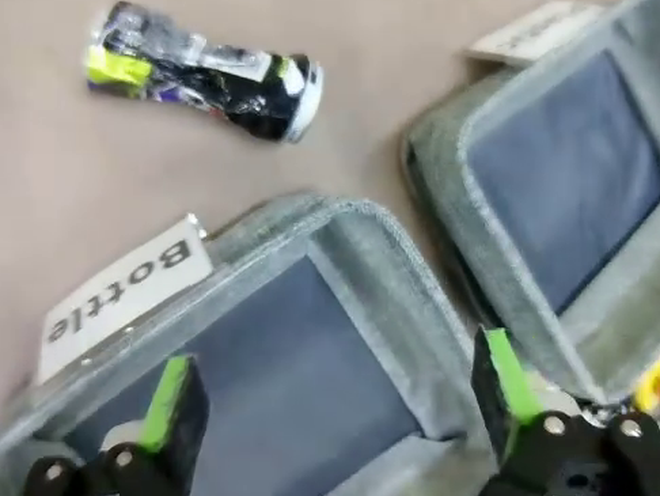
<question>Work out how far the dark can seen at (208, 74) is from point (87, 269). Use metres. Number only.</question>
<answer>0.139</answer>
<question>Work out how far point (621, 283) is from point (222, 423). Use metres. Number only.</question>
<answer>0.341</answer>
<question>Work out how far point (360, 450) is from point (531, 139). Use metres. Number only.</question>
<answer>0.270</answer>
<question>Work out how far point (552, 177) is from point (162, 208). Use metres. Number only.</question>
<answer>0.297</answer>
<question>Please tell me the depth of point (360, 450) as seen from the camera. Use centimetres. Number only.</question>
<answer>33.8</answer>
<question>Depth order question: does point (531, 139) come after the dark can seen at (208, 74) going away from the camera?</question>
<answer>Yes.</answer>
